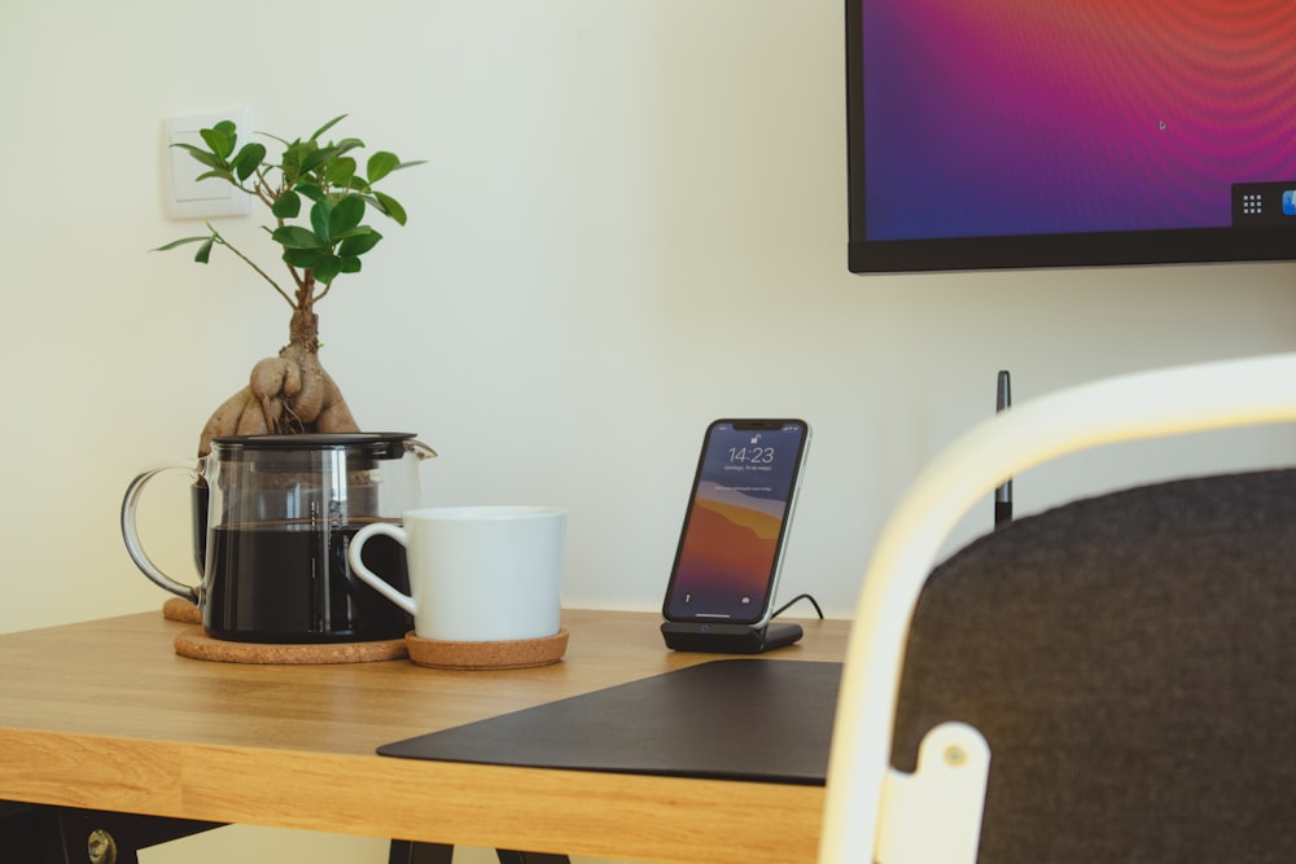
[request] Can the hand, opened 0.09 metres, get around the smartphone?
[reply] Yes
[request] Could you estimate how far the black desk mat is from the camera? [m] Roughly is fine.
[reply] 1.1 metres
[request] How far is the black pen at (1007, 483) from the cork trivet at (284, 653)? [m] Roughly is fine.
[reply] 0.5 metres
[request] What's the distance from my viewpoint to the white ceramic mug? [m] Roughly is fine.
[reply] 1.3 metres
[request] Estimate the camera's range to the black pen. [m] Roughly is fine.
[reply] 1.4 metres
